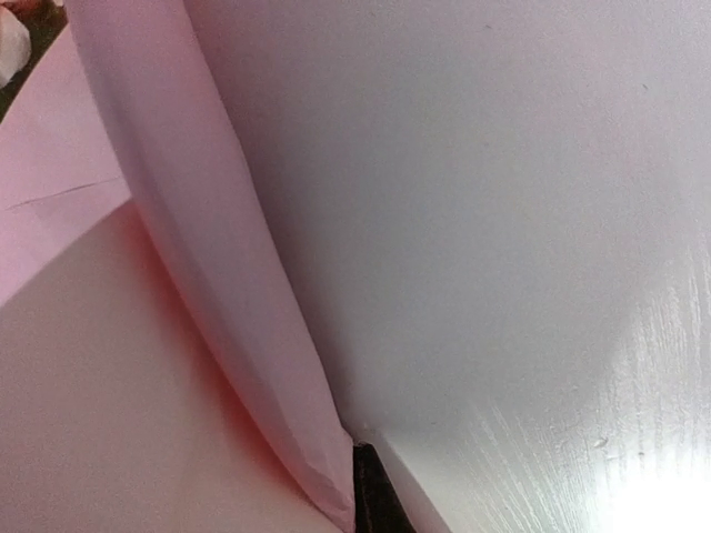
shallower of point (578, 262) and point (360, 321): point (578, 262)
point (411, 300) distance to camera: 7.9 cm
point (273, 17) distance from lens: 6.5 cm
